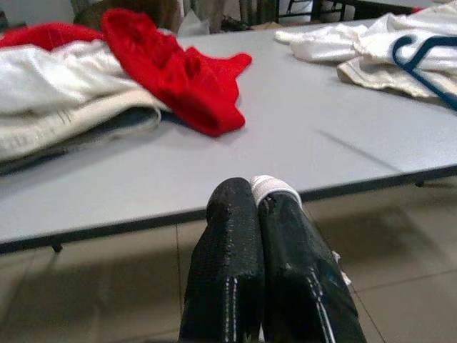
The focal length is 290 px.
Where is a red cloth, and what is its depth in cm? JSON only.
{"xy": [196, 83], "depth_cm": 36.6}
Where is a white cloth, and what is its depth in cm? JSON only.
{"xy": [362, 46], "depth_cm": 47.6}
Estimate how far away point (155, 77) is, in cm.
37.8
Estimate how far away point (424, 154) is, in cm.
28.5
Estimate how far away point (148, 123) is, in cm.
35.0
